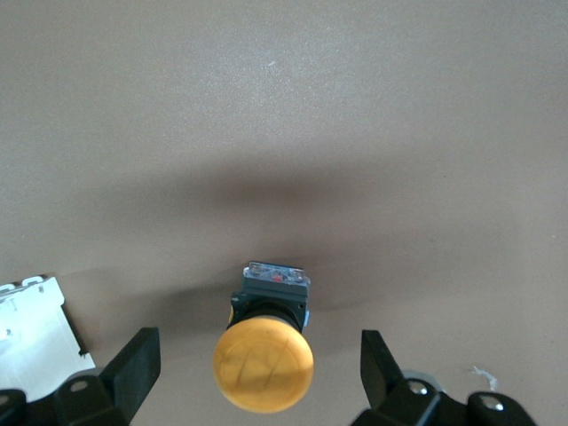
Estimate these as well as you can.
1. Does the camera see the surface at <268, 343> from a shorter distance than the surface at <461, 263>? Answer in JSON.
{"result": true}
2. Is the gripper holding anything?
No, it appears open and empty.
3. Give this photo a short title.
Yellow button between open gripper fingers
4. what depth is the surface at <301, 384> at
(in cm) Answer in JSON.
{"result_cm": 12.7}
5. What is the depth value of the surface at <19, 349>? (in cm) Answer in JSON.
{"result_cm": 16.5}
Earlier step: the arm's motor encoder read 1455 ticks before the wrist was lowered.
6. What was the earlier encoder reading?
The encoder read 1455 ticks.
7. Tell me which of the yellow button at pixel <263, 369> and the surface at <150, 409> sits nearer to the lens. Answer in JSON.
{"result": "yellow button at pixel <263, 369>"}
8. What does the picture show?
A yellow round-topped push button with a dark body sits on a plain greyish-beige surface between two black gripper fingers, with a white metallic-looking object at the left edge.
